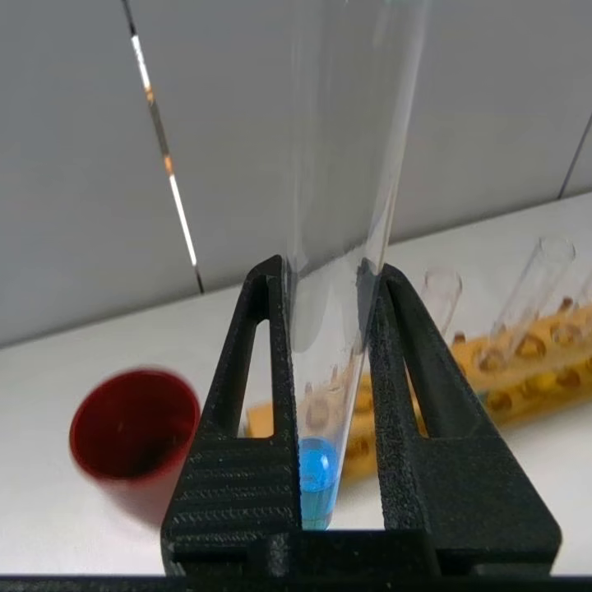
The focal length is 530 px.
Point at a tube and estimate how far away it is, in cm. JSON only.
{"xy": [552, 257], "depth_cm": 27.7}
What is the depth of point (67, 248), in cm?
44.7
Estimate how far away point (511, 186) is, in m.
0.544
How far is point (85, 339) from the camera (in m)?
0.496
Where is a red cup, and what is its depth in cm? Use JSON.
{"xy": [136, 420], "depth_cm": 38.4}
